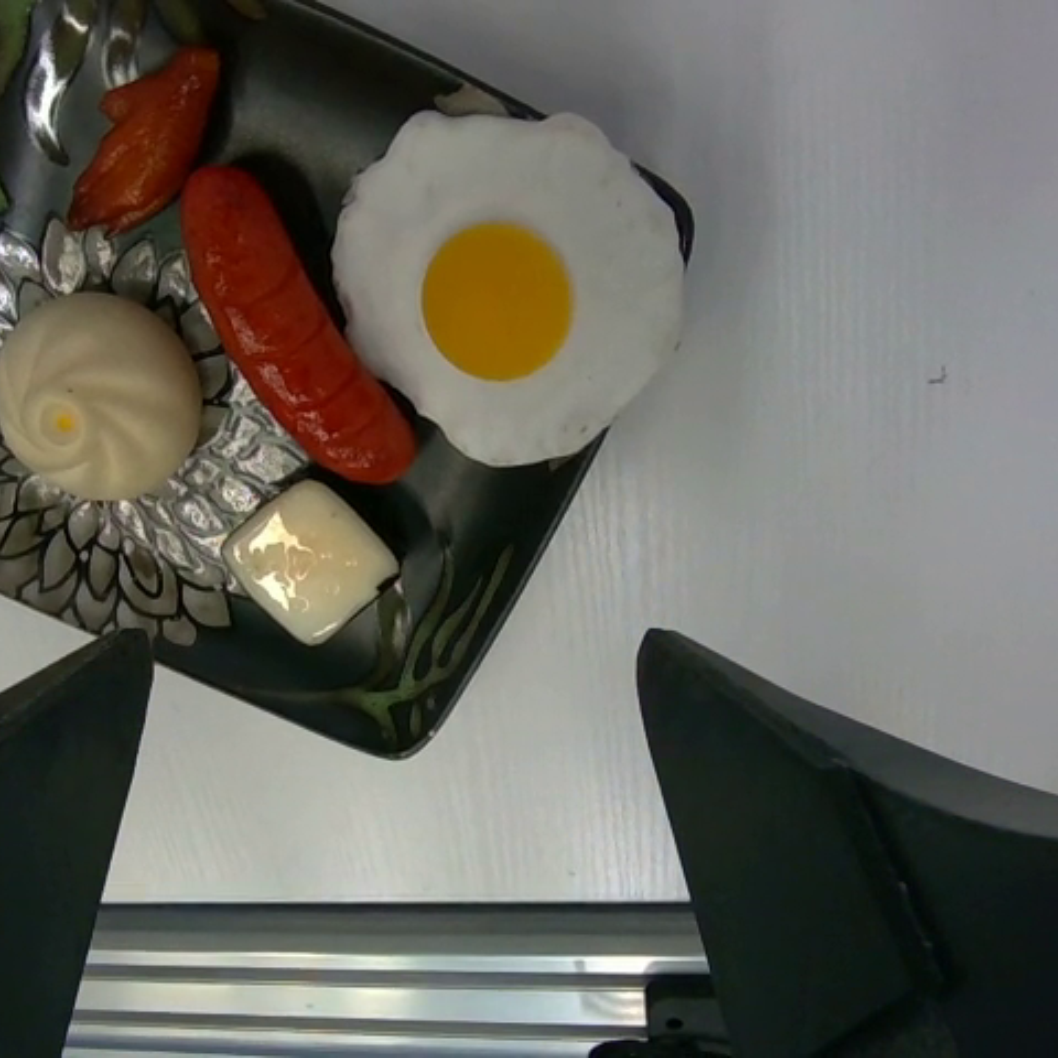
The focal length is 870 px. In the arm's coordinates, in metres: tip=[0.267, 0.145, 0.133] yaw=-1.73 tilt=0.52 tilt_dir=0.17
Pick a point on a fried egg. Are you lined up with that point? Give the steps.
Fried egg: at (508, 258)
Going straight down, the gripper lands at: (463, 470)
Gap right in the image: about 0.012 m
Gap up in the image: about 0.060 m
Image right, in the arm's axes = (cos(yaw), sin(yaw)) = (cos(-1.73), sin(-1.73)) = (-0.159, -0.987)
Image up, in the arm's axes = (-sin(yaw), cos(yaw)) = (0.987, -0.159)
Move = gap right * image right + gap up * image up = 0.012 * (-0.159, -0.987) + 0.060 * (0.987, -0.159) = (0.057, -0.021) m
Target = tip + move = (0.267, 0.145) + (0.057, -0.021) = (0.324, 0.124) m
Distance to move = sqrt(0.057^2 + (-0.021)^2) = 0.061 m
Lined up (within 0.02 m)? 0.061 >= 0.02, so no
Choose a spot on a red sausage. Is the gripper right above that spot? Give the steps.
Red sausage: at (283, 340)
Going straight down, the gripper lands at: (463, 470)
Gap right in the image: about -0.045 m
Gap up in the image: about 0.039 m
Image right, in the arm's axes = (cos(yaw), sin(yaw)) = (cos(-1.73), sin(-1.73)) = (-0.159, -0.987)
Image up, in the arm's axes = (-sin(yaw), cos(yaw)) = (0.987, -0.159)
Move = gap right * image right + gap up * image up = -0.045 * (-0.159, -0.987) + 0.039 * (0.987, -0.159) = (0.046, 0.038) m
Target = tip + move = (0.267, 0.145) + (0.046, 0.038) = (0.313, 0.183) m
Distance to move = sqrt(0.046^2 + 0.038^2) = 0.060 m
Lined up (within 0.02 m)? 0.060 >= 0.02, so no
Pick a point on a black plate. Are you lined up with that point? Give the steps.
Black plate: at (320, 89)
Going straight down, the gripper lands at: (463, 470)
Gap right in the image: about -0.037 m
Gap up in the image: about 0.098 m
Image right, in the arm's axes = (cos(yaw), sin(yaw)) = (cos(-1.73), sin(-1.73)) = (-0.159, -0.987)
Image up, in the arm's axes = (-sin(yaw), cos(yaw)) = (0.987, -0.159)
Move = gap right * image right + gap up * image up = -0.037 * (-0.159, -0.987) + 0.098 * (0.987, -0.159) = (0.103, 0.021) m
Target = tip + move = (0.267, 0.145) + (0.103, 0.021) = (0.370, 0.166) m
Distance to move = sqrt(0.103^2 + 0.021^2) = 0.105 m
Lined up (within 0.02 m)? 0.105 >= 0.02, so no
